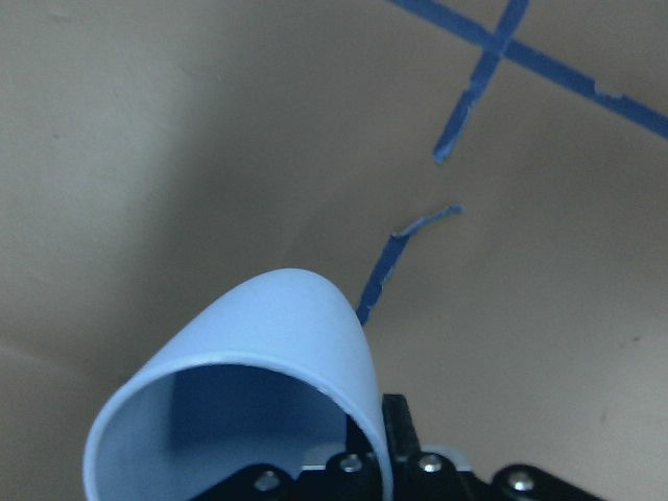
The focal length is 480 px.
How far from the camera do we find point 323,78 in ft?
0.758

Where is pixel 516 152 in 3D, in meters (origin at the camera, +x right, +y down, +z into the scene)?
(0.091, -0.050, 0.245)

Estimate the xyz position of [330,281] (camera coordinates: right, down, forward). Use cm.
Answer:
(-0.3, 1.5, 25.4)

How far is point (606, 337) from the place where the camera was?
0.894 ft

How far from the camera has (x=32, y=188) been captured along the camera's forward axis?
234mm

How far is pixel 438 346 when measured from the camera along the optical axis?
0.267 m

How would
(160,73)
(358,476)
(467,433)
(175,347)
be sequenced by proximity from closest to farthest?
(358,476), (175,347), (160,73), (467,433)

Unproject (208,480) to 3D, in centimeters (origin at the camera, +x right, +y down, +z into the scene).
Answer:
(-4.4, 7.8, 16.6)

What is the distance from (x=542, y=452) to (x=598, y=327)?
83 mm

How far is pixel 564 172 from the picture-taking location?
0.249m

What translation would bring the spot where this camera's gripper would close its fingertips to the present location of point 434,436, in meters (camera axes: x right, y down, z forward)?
(0.044, 0.049, 0.120)

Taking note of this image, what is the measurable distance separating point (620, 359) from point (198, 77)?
10.75 inches

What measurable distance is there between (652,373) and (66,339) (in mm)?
327

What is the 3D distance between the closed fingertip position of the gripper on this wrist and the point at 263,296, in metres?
0.059

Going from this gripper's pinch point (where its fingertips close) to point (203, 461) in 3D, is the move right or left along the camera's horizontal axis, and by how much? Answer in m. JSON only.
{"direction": "left", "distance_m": 0.059}

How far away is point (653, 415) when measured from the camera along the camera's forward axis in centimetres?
28.7

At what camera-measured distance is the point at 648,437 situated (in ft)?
0.952

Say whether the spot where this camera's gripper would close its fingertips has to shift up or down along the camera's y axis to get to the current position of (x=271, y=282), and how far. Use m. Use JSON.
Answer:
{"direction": "up", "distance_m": 0.045}

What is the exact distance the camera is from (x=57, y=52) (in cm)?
22.1

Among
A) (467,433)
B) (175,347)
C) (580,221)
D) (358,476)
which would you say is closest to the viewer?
(358,476)

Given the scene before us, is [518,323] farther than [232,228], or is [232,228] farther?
[518,323]

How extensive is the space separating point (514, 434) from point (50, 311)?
0.265 m

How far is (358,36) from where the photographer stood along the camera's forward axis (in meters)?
0.228

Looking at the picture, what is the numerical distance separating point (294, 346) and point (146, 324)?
149mm

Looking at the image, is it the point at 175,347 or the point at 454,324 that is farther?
the point at 454,324

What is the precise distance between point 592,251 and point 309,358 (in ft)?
0.647

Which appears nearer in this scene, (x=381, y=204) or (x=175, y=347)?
(x=175, y=347)
